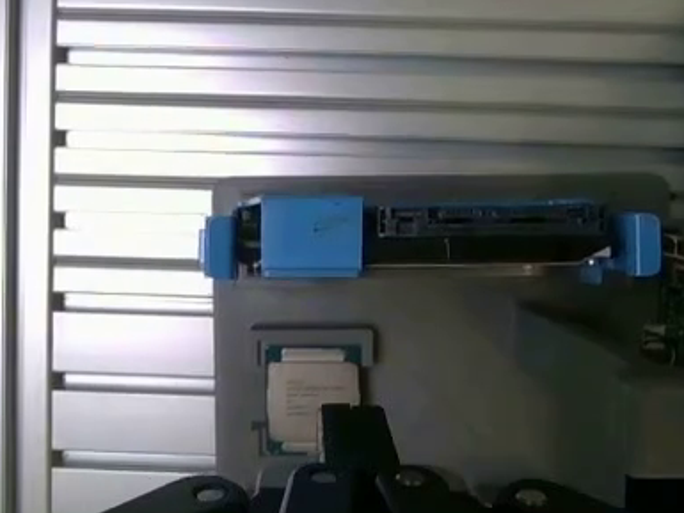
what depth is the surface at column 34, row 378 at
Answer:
About 33.7 cm.
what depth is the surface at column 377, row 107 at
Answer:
About 33.5 cm.
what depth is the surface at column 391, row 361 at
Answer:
About 33.9 cm.
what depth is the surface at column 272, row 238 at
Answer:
About 17.8 cm.
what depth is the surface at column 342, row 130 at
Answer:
About 33.5 cm.
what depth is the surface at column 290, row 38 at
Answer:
About 33.0 cm.
